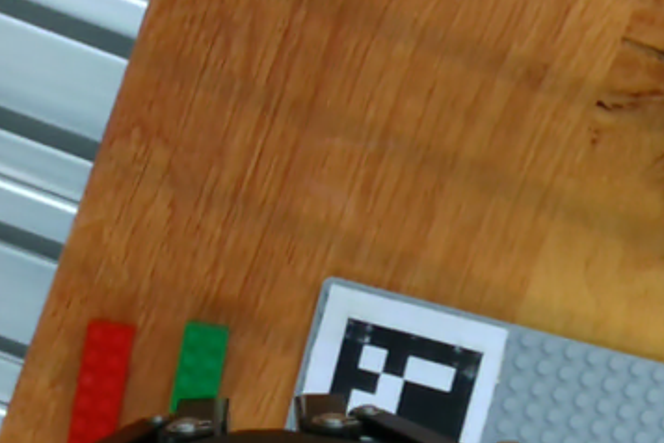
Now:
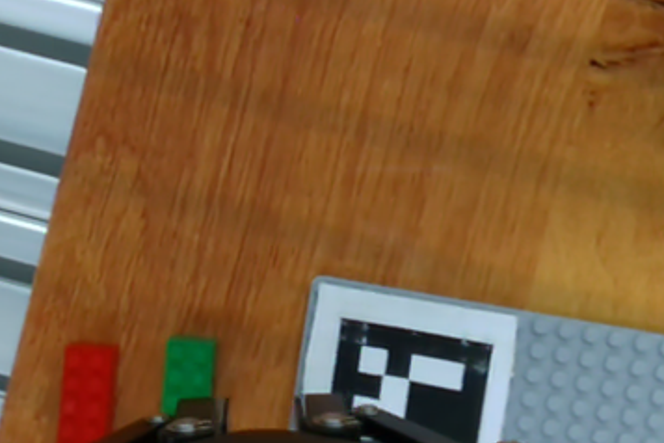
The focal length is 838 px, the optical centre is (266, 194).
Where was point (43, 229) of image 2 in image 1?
[69, 208]
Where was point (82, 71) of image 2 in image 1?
[122, 62]
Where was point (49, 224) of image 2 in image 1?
[78, 205]
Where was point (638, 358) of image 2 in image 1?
[611, 375]
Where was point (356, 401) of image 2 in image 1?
[353, 397]
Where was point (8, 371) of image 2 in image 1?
[26, 340]
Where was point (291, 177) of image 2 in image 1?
[312, 182]
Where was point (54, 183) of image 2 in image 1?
[86, 166]
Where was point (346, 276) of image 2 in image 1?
[355, 279]
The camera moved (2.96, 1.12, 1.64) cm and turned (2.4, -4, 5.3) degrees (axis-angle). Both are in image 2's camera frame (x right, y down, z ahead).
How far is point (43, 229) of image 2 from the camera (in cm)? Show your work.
In image 1: (69, 208)
Lens distortion: small
With the camera's turn undone = (69, 208) rotated by (-2.4, 4, -5.3) degrees = (133, 258)
Parallax in x = 133 - 43 = 90 px
Pixels from centre = 133 - 266 = -133 px
Depth = (focal length * move right - pixels from centre * move ahead) / parallax = (838 * 2.96 - (-133) * 1.64) / 90 = (2480.48 - (-218.12)) / 90 = 2698.6 / 90 = 30.0 cm
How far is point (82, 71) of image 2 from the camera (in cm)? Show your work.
In image 1: (122, 62)
Lens distortion: small
With the camera's turn undone = (122, 62) rotated by (-2.4, 4, -5.3) degrees = (172, 110)
Parallax in x = 172 - 82 = 90 px
Pixels from centre = 172 - 266 = -94 px
Depth = (focal length * move right - pixels from centre * move ahead) / parallax = (838 * 2.96 - (-94) * 1.64) / 90 = (2480.48 - (-154.16)) / 90 = 2634.64 / 90 = 29.3 cm
